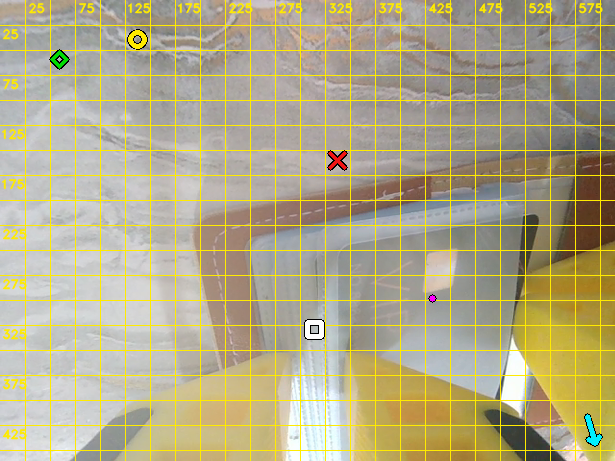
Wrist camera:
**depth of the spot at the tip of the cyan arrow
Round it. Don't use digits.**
eight centimetres

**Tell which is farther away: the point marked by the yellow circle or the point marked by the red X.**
the point marked by the red X

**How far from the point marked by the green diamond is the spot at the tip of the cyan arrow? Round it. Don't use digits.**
thirteen centimetres

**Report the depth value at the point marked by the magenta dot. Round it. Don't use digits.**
nine centimetres

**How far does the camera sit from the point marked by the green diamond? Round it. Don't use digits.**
six centimetres

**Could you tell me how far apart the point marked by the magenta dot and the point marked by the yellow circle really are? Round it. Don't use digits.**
eight centimetres

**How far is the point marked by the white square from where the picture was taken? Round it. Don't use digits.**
nine centimetres

